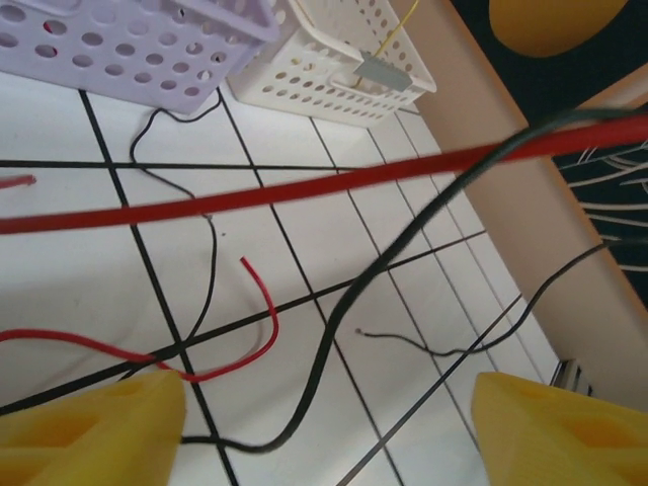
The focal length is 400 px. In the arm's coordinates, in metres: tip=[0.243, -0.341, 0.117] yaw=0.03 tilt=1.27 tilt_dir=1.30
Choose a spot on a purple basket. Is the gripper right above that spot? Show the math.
Purple basket: at (154, 53)
Where the gripper would land: (139, 460)
Offset right in the picture ~ -0.065 m (measured parallel to the ground, though from here the point appears right of the landing spot)
Offset up in the picture ~ 0.169 m
Picture right, in the arm's axes = (cos(yaw), sin(yaw)) = (cos(0.03), sin(0.03)) = (1.000, 0.030)
Picture up, in the arm's axes = (-sin(yaw), cos(yaw)) = (-0.030, 1.000)
Move = offset right * picture right + offset up * picture up = -0.065 * (1.000, 0.030) + 0.169 * (-0.030, 1.000) = (-0.070, 0.167) m
Goal = tip + move = (0.243, -0.341) + (-0.070, 0.167) = (0.173, -0.174) m
Length of the move = sqrt((-0.070)**2 + 0.167**2) = 0.181 m
Lined up (within 0.02 m)? 0.181 >= 0.02, so no
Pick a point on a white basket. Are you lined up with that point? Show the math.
White basket: at (302, 75)
Where the gripper would land: (139, 460)
Offset right in the picture ~ 0.024 m
Offset up in the picture ~ 0.251 m
Picture right, in the arm's axes = (cos(yaw), sin(yaw)) = (cos(0.03), sin(0.03)) = (1.000, 0.030)
Picture up, in the arm's axes = (-sin(yaw), cos(yaw)) = (-0.030, 1.000)
Move = offset right * picture right + offset up * picture up = 0.024 * (1.000, 0.030) + 0.251 * (-0.030, 1.000) = (0.016, 0.252) m
Goal = tip + move = (0.243, -0.341) + (0.016, 0.252) = (0.259, -0.089) m
Length of the move = sqrt(0.016**2 + 0.252**2) = 0.253 m
Lined up (within 0.02 m)? 0.253 >= 0.02, so no
